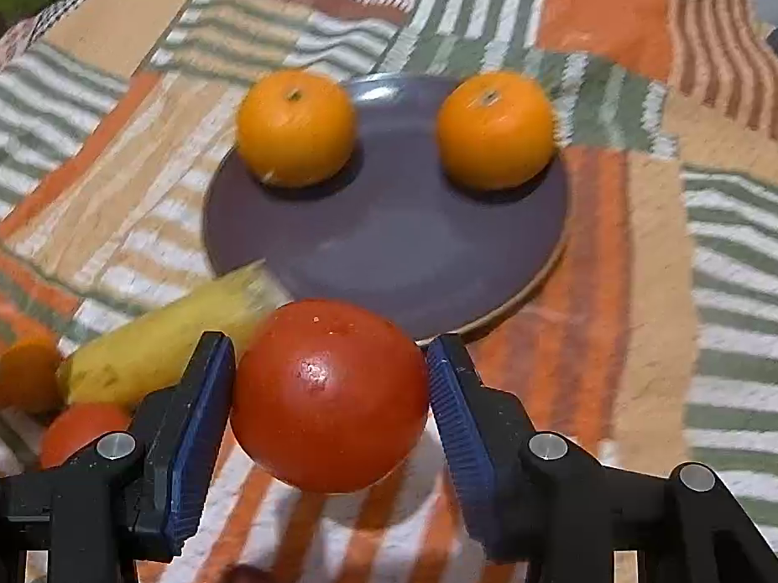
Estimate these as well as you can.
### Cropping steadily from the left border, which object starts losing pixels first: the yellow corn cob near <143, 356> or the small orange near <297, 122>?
the yellow corn cob

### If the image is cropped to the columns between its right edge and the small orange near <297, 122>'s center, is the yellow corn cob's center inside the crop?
no

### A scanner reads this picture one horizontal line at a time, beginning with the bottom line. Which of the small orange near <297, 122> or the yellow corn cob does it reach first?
the yellow corn cob

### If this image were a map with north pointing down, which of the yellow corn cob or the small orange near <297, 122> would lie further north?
the yellow corn cob

